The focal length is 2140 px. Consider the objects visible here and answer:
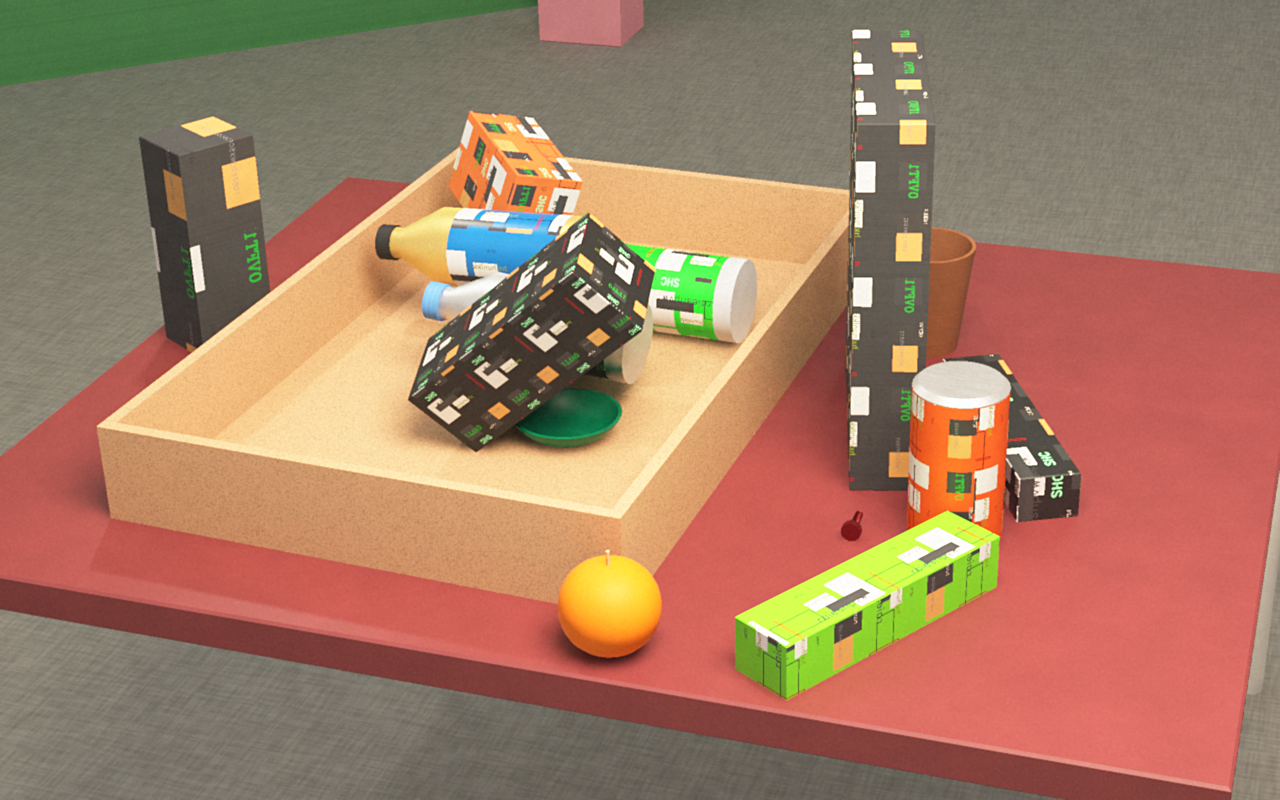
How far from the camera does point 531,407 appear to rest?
5.199 ft

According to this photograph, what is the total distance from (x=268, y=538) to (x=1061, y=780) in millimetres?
576

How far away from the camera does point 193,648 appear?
2659 millimetres

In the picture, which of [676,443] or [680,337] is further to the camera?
[680,337]

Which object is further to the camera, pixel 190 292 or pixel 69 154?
pixel 69 154

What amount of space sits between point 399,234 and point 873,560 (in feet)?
1.921

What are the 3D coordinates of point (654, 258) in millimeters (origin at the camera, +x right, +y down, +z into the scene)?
(12, -117, 1775)

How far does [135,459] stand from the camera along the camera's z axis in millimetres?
1520

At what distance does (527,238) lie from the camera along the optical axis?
5.684ft

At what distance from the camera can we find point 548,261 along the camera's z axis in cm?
154.8

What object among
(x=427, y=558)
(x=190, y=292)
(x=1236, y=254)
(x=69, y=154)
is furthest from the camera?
(x=69, y=154)

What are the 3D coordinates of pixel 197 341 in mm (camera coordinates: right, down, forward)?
(-368, -49, 1783)

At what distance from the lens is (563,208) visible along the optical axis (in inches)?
71.54

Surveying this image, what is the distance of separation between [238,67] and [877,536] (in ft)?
11.429

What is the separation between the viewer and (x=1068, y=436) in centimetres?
163.0

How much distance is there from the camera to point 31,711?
8.354 ft

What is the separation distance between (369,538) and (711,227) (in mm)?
592

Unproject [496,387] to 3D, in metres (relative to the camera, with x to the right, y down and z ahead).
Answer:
(-0.106, -0.009, 1.576)

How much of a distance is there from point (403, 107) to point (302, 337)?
2759 mm

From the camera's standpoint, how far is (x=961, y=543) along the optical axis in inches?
55.70

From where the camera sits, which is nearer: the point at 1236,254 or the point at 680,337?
the point at 680,337

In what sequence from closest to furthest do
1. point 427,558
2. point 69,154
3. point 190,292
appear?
point 427,558
point 190,292
point 69,154

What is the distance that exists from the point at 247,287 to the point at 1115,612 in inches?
30.68
